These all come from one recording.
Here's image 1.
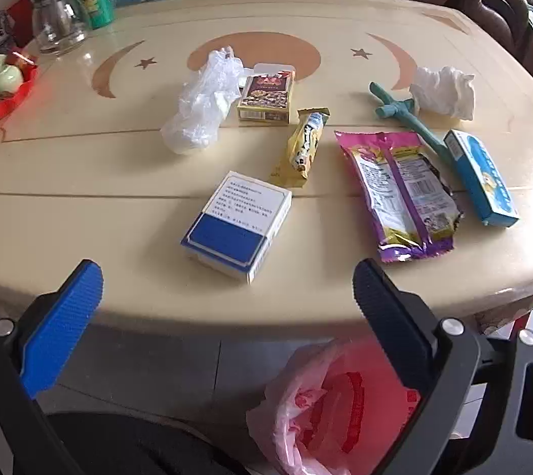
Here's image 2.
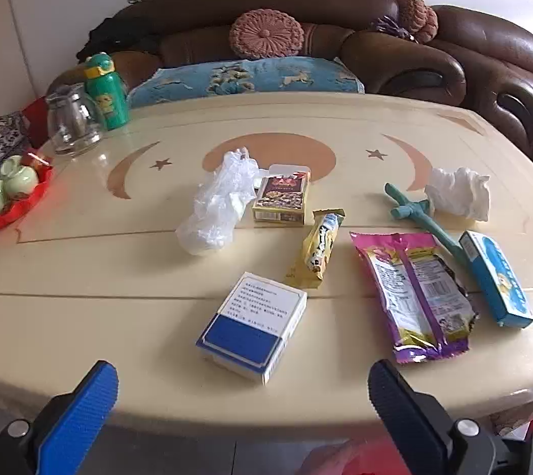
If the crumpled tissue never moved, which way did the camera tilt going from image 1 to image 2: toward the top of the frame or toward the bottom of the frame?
Toward the top of the frame
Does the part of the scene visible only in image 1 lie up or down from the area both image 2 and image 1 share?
Down
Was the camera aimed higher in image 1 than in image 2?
No
